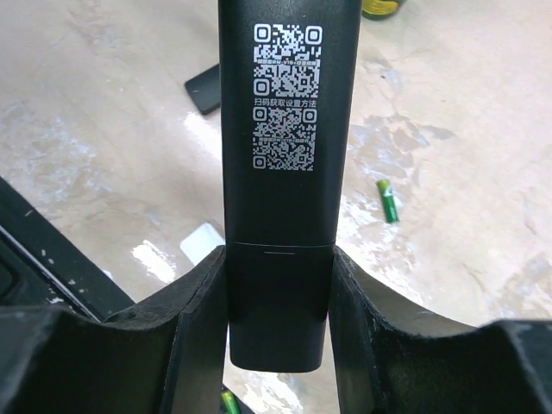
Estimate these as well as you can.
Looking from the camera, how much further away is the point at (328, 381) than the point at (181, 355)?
9.5 inches
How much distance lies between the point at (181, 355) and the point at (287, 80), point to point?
2.9 inches
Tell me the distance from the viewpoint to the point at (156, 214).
13.0 inches
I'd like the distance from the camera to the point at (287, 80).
3.7 inches
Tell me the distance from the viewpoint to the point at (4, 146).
13.1 inches
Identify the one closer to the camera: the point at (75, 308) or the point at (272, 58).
The point at (272, 58)
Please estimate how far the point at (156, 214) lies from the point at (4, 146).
6.6 inches
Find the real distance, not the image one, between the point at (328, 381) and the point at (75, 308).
9.6 inches
